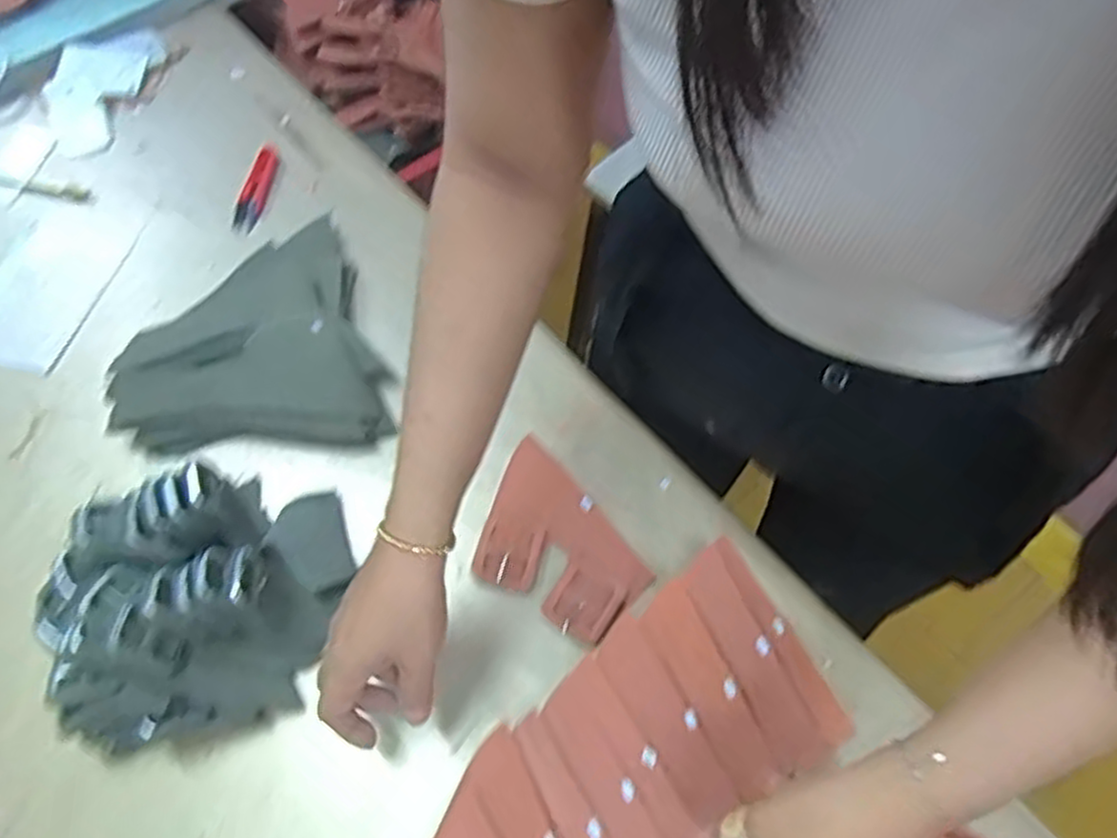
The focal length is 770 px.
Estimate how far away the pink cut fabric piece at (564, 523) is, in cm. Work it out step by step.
Opposite edges: (511, 458), (650, 584)
Real span ≈ 13.8 cm
Span in pixels = √((650 - 511)² + (584 - 458)²) = 188 px
Depth = focal length · real span / span in pixels = 770 · 13.8 / 188 = 56.5 cm
